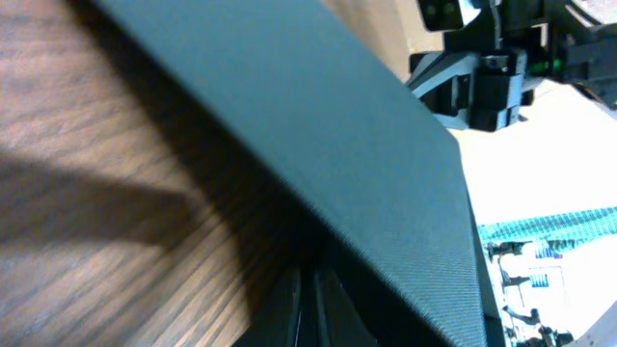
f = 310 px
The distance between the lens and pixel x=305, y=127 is 0.103 m.
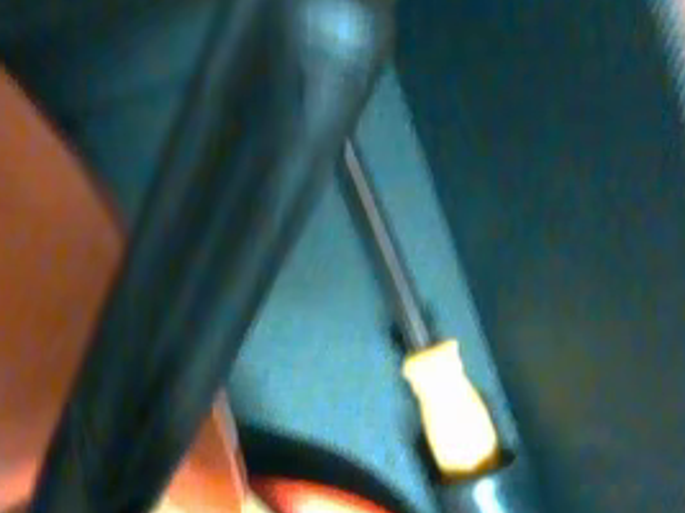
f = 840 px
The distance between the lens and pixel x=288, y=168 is 0.068 m.
